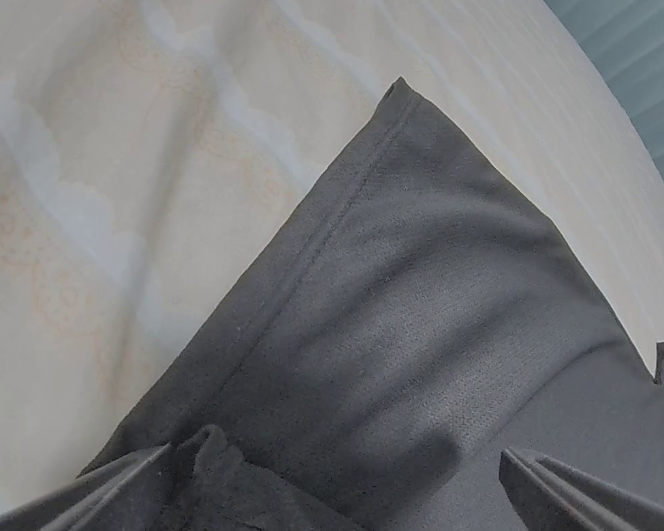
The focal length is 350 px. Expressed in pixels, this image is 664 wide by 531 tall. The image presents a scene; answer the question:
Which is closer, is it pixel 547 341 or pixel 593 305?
pixel 547 341

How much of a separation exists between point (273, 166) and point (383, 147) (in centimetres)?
5.6

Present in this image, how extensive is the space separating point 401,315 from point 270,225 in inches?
2.34

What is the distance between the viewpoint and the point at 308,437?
101 millimetres

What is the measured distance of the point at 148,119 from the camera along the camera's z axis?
0.110 meters

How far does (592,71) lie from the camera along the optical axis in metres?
0.769

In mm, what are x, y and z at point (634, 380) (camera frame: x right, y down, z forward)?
(275, 101, 250)

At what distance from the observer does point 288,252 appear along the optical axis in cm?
12.2

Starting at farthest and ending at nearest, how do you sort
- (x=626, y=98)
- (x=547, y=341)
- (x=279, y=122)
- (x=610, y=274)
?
(x=626, y=98), (x=610, y=274), (x=547, y=341), (x=279, y=122)

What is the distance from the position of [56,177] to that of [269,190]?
0.234ft

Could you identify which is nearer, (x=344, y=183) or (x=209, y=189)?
(x=209, y=189)

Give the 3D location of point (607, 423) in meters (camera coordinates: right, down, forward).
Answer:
(0.201, 0.112, 0.203)

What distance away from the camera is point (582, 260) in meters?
0.258

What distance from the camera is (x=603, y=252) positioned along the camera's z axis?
0.295 metres

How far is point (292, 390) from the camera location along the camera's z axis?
0.104 meters

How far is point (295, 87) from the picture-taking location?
0.152 metres

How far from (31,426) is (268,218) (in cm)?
9.7

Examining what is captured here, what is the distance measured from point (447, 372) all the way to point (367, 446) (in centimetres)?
4.7

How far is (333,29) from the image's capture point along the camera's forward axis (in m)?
0.182

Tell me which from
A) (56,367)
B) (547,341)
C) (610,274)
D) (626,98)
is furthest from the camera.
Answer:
(626,98)

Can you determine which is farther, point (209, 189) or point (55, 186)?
point (209, 189)

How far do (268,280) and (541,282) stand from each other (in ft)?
0.547

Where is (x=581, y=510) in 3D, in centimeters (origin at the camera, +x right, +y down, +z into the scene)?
(5.2, 5.0, 5.4)
